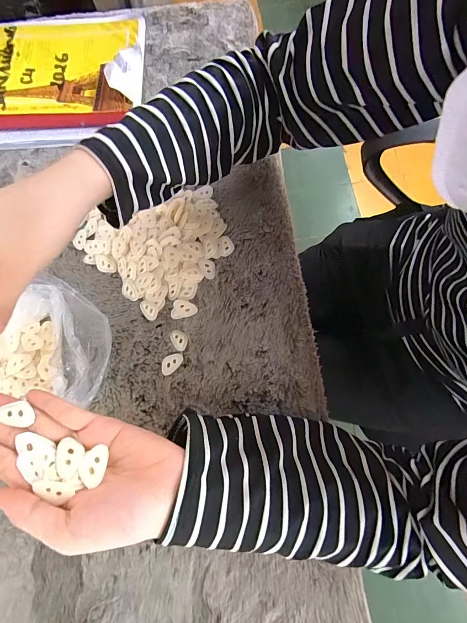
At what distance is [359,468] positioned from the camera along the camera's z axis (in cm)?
29.4

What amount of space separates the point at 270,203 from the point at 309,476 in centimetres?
29.6

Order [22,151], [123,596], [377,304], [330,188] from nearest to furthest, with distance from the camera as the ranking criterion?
[123,596] → [22,151] → [377,304] → [330,188]

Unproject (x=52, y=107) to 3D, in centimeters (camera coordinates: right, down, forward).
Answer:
(-23.5, -26.4, 43.3)

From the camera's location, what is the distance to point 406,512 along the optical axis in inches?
10.68

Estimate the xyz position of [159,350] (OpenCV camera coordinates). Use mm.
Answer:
(-79, 42, 356)

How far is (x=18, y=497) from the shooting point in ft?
0.69

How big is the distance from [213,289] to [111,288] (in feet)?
0.38

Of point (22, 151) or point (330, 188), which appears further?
point (330, 188)

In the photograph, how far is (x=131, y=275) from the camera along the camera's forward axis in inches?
14.82

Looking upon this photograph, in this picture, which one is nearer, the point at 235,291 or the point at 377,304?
the point at 235,291

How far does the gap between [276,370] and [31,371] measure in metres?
0.25

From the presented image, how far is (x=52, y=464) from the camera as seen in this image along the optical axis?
0.742ft

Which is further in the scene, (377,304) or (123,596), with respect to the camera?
(377,304)

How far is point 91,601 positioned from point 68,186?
1.135 ft

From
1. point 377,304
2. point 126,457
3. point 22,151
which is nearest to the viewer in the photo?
point 126,457

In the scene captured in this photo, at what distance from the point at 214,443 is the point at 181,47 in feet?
1.71

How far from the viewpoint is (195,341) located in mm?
357

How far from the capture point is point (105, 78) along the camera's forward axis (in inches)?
16.90

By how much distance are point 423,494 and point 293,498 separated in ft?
0.36

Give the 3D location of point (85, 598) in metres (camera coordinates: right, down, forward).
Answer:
(-0.131, 0.253, 0.295)

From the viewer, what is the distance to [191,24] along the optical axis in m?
0.47

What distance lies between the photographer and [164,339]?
360mm
